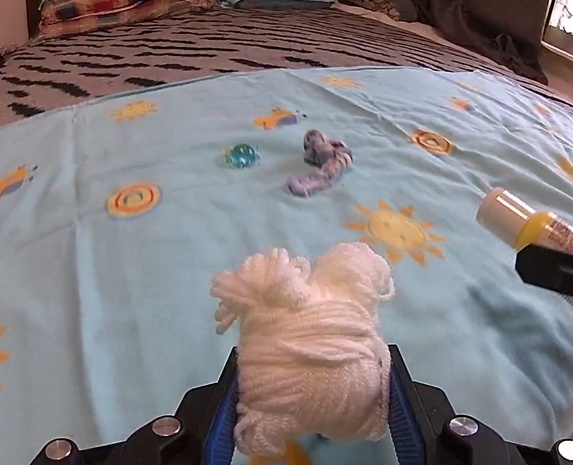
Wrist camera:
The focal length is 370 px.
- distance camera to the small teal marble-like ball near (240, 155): 316 millimeters.
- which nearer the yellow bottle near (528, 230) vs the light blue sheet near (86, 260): The yellow bottle.
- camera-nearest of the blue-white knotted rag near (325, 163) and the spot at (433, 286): The spot at (433, 286).
